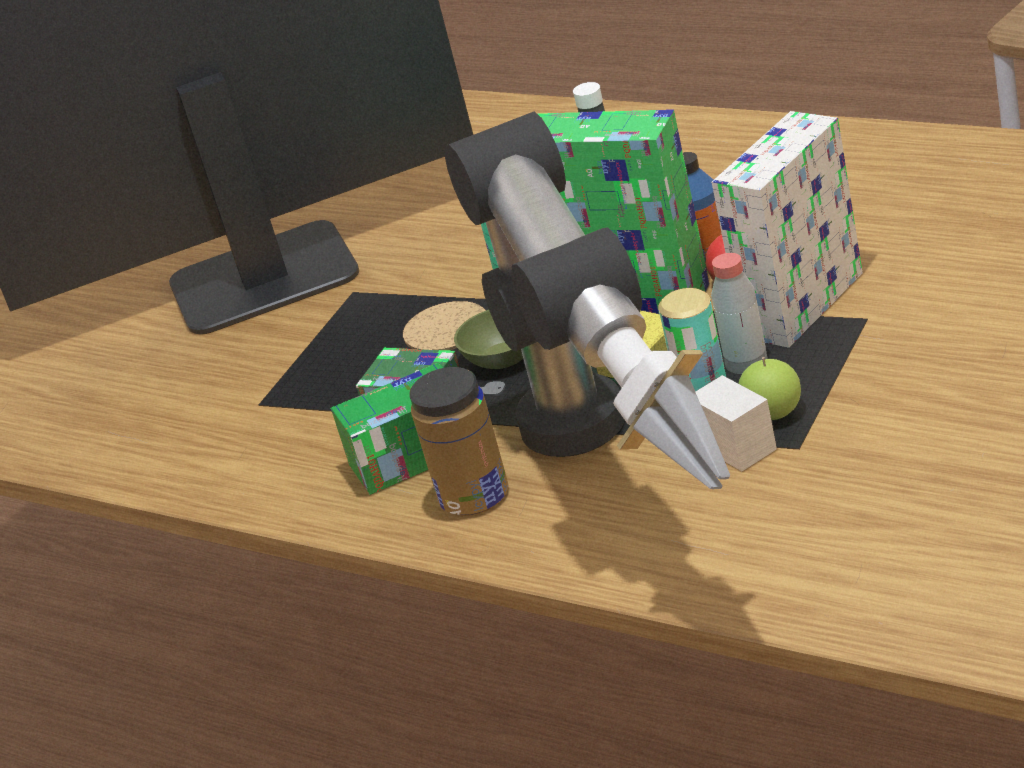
the box at <791, 222> depth (from camera) ... 2.30 m
the point at <522, 744> depth from viewpoint ... 2.89 m
distance camera to the bottle at <736, 314> ... 2.28 m
the point at <291, 241>/the point at <513, 501> farther from lens ... The point at <291, 241>
nearer the camera, the point at <785, 701> or the block at <738, 422> ... The block at <738, 422>
farther target (the point at <536, 19>, the key at <493, 388>) ... The point at <536, 19>
the point at <729, 321> depth (from camera) ... 2.29 m
depth reading for the point at <409, 85> ... 2.67 m
